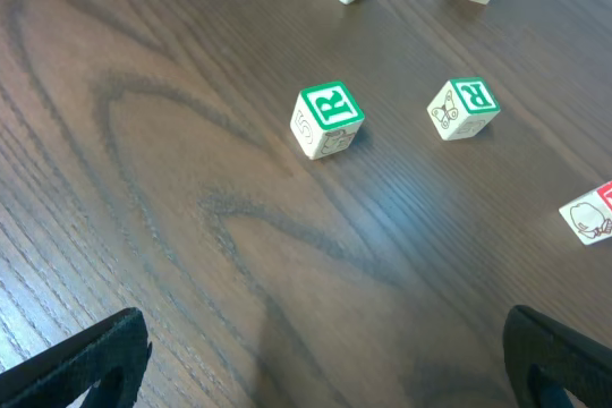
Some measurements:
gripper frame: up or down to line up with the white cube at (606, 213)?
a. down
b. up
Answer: a
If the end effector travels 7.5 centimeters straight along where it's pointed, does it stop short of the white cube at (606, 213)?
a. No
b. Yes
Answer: b
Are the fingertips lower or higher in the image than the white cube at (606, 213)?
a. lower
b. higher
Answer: a
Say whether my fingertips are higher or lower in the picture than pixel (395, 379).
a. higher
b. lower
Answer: a
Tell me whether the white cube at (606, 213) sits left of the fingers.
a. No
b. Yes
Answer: a
